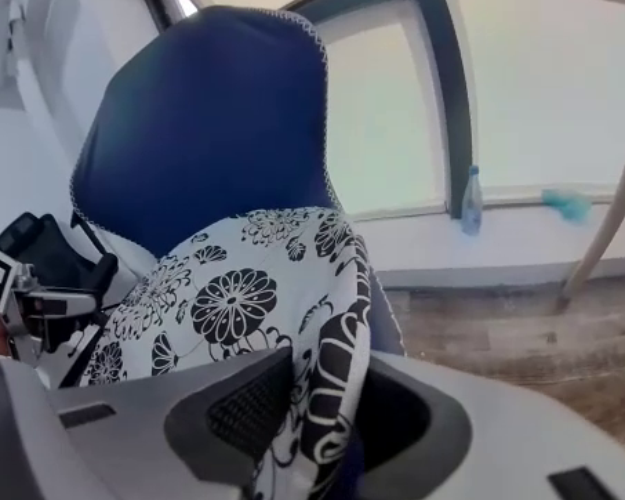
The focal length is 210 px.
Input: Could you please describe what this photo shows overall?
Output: A piece of white fabric with a black floral pattern is draped in front of a dark blue chair back with pale stitching along its edge, and part of it reaches into the gripper in the foreground. Behind it, a clear bottle and a teal item rest on a ledge by the windows. There is a wood-look floor on the right and a black chair on the left.
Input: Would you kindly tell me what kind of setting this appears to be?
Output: It appears to be an indoor room with large windows and a wood-look floor.
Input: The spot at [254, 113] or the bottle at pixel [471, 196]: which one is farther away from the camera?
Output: the bottle at pixel [471, 196]
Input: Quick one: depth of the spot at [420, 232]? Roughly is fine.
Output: around 69 cm
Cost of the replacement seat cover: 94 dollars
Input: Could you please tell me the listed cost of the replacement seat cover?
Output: The replacement seat cover costs 94 dollars.
